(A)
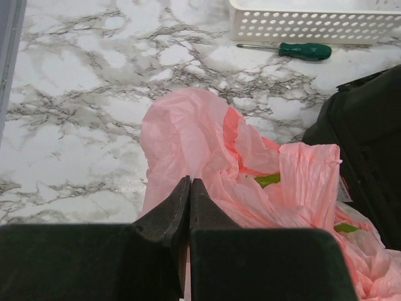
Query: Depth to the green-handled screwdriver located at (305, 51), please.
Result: It's 16.3 inches away.
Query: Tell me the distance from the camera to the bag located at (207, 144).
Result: Close to 6.4 inches.
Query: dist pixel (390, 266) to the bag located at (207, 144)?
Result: Just about 6.4 inches.
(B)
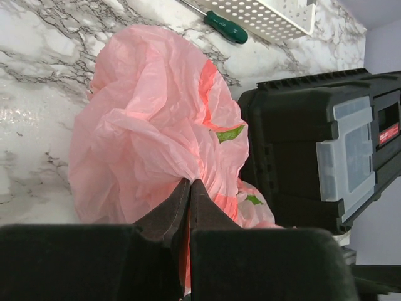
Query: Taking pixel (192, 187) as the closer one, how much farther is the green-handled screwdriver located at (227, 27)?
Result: 11.2 inches farther.
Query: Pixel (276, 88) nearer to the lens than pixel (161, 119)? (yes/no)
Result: No
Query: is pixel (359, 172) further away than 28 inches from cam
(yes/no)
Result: No
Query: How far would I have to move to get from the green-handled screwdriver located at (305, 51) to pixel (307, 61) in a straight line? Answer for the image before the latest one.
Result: It's about 1.0 inches.
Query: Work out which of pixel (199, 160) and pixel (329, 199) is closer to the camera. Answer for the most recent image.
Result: Going with pixel (199, 160).
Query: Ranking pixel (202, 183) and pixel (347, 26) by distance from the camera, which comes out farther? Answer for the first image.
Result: That's pixel (347, 26).
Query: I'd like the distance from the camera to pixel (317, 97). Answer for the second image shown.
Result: 10.6 inches, roughly.
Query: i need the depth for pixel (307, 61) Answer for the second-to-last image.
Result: That's 17.1 inches.
